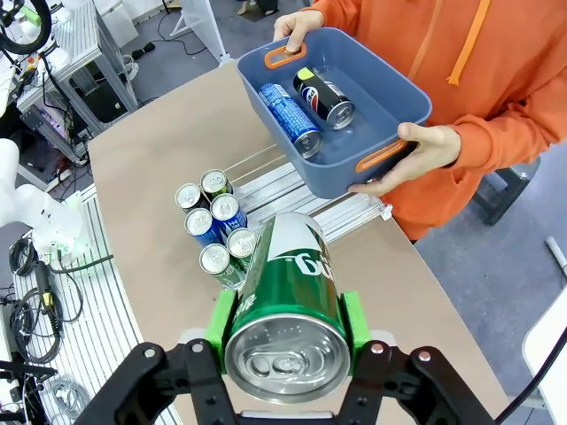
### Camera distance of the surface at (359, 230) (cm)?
approximately 65.5 centimeters

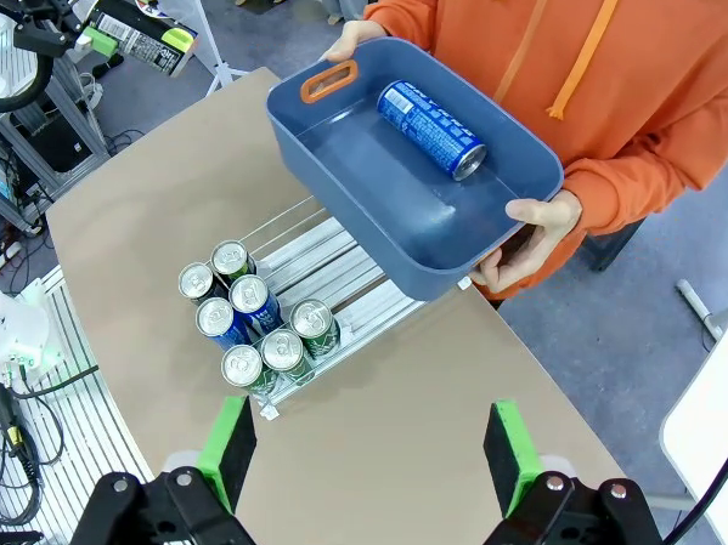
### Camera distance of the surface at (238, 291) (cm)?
approximately 54.5 centimeters

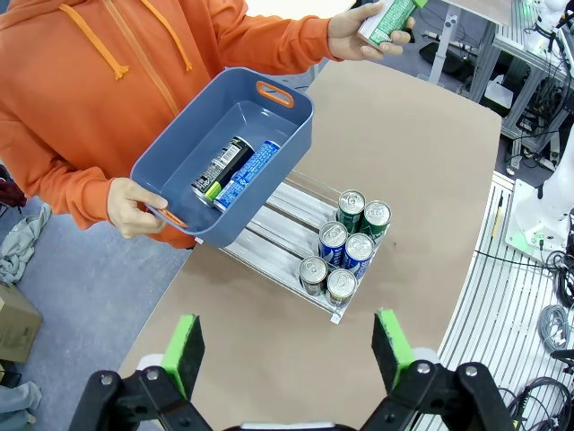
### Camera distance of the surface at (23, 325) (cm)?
approximately 141.6 centimeters

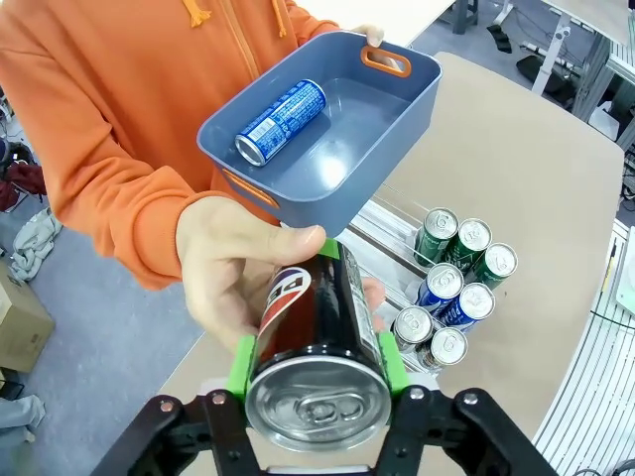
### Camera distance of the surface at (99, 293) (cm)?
approximately 164.5 centimeters

